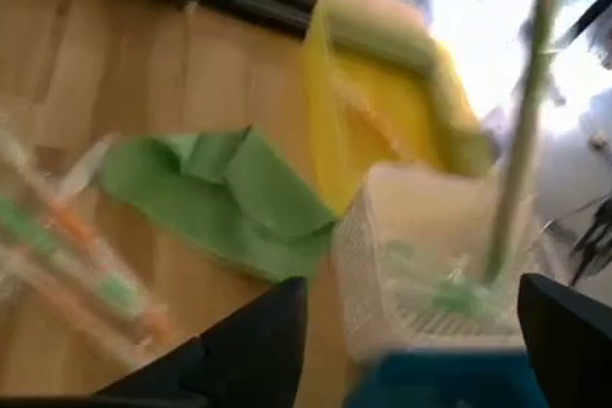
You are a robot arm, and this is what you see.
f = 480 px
> Is the green cloth at (210,182) found to the left or right of the blue bin at (418,385) in this wrist-cam image?
Left.
> Which sideways direction should the gripper take to stay clear of the white basket at (423,209)?
Left.
> Moving the green cloth at (210,182) toward the blue bin at (418,385): up or down, as seen in the picture?
Down.
> In image coordinates, must the white basket at (423,209) move up or down to reach the blue bin at (418,385)?
Down.
